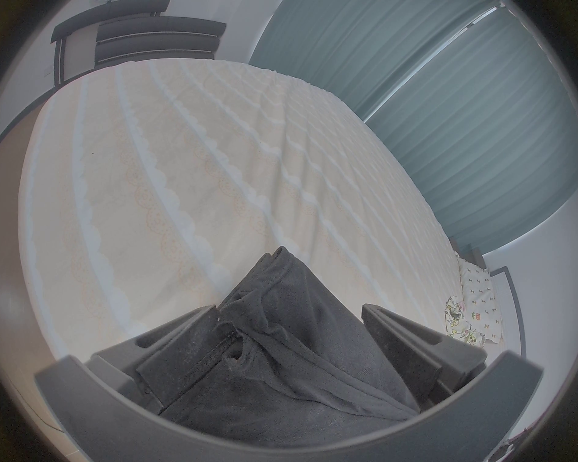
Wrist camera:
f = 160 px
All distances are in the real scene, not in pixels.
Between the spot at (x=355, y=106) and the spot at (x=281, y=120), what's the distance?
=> 53.6in
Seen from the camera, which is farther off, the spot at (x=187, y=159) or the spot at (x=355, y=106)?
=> the spot at (x=355, y=106)
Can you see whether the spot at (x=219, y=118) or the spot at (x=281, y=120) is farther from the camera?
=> the spot at (x=281, y=120)
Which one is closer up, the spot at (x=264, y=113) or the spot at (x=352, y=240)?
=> the spot at (x=352, y=240)
